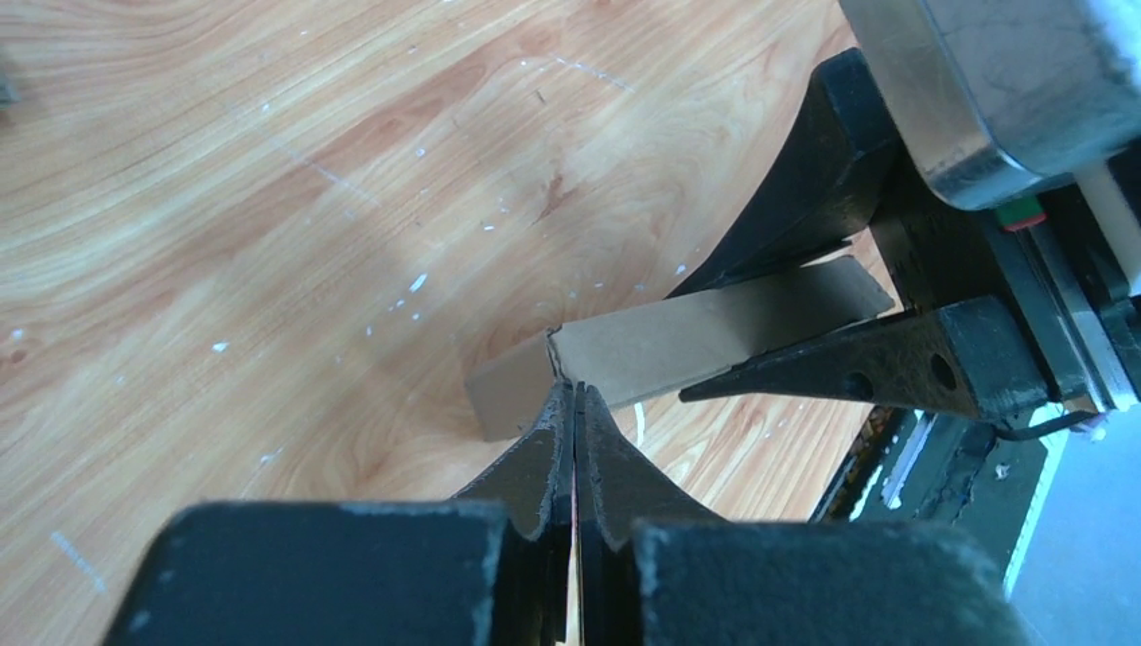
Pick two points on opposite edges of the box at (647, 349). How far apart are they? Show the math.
Real size ≈ 15.1 cm
Endpoints: (470, 399), (879, 286)
Size in pixels = √((879 - 470)² + (399 - 286)²) = 424 px
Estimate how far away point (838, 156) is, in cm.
12.0
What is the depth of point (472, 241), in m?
0.238
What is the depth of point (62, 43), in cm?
18.7
